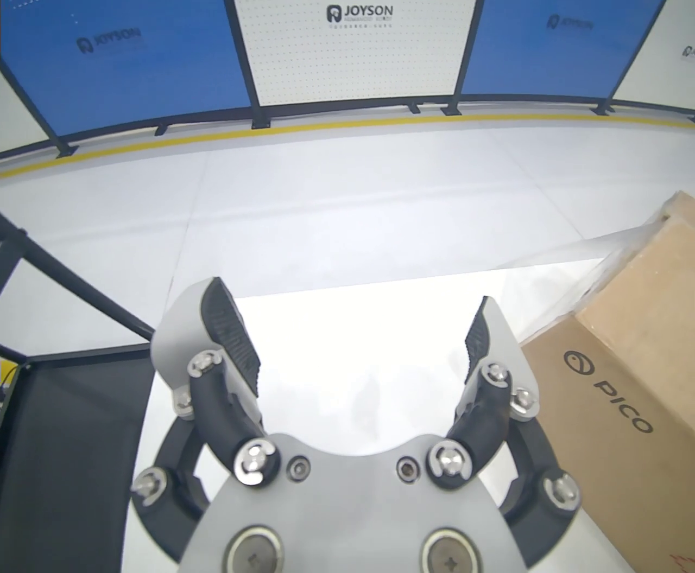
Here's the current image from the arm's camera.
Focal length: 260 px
What is the depth value of the spot at pixel (120, 535)?
=> ~385 millimetres
Which one's nearer, the spot at pixel (418, 337) or the box at (624, 357)?
=> the box at (624, 357)
Where along the depth axis is the spot at pixel (116, 504), counting from the camera?
=> ~409 millimetres
Find which of the spot at pixel (540, 234) and the spot at pixel (296, 165) lies farther from the camera.
=> the spot at pixel (296, 165)
In three-dimensional space, how far apart are the spot at pixel (116, 504) and the box at (624, 357)?
=> ~720 millimetres
What's the z-distance of the spot at pixel (261, 100) from the camera?
=> ~1828 millimetres
What's the depth of the spot at pixel (87, 143) in this frame?
=> ~1822 millimetres
